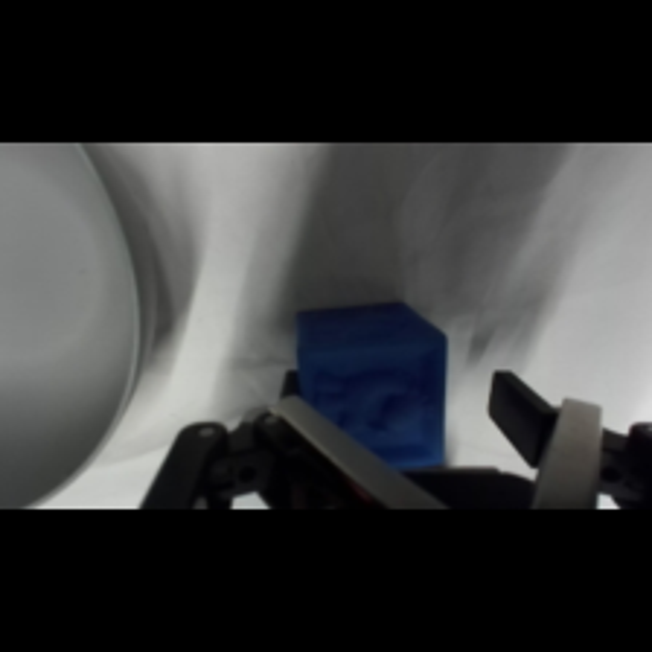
farther from camera: the point at x=167, y=301 or the blue cube at pixel x=371, y=379?
=> The point at x=167, y=301
farther from camera: the point at x=403, y=385 or the point at x=470, y=374?
=> The point at x=470, y=374
farther from camera: the point at x=388, y=356 or the point at x=606, y=307?
=> The point at x=606, y=307
farther from camera: the point at x=114, y=245 or the point at x=507, y=359?
=> The point at x=507, y=359
Taking depth into account, what's the distance between the blue cube at pixel x=371, y=379 and the point at x=606, y=307?
=> 0.144 meters
How far would I have to move to get from the point at x=470, y=374 to the point at x=388, y=356 in a straight line?
=> 0.080 meters
